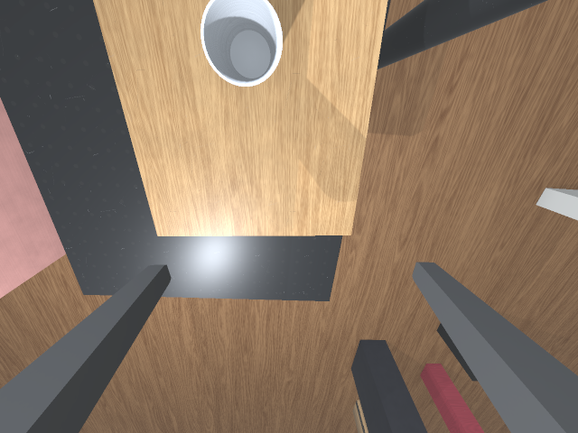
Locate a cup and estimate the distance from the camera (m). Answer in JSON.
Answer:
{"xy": [242, 40], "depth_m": 0.293}

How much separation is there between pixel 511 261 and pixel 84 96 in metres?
2.093

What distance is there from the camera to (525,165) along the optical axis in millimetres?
1165

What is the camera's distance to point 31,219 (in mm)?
513

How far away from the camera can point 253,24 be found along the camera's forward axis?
275mm

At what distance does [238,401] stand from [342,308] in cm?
138.9

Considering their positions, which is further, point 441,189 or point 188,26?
point 441,189

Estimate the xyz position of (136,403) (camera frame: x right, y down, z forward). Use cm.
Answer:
(-133.5, 164.4, 197.2)

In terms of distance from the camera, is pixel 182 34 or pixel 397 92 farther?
pixel 397 92

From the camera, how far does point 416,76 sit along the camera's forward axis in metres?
0.974

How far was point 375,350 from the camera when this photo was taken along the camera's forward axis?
5.371ft

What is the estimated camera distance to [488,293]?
1552mm

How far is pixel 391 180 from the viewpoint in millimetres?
1174

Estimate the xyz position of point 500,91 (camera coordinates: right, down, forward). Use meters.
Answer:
(0.953, -0.563, 1.012)

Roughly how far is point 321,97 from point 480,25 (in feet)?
0.989

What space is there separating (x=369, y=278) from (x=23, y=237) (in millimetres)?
1508

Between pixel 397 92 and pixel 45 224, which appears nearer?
pixel 45 224

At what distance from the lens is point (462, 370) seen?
1.934 metres
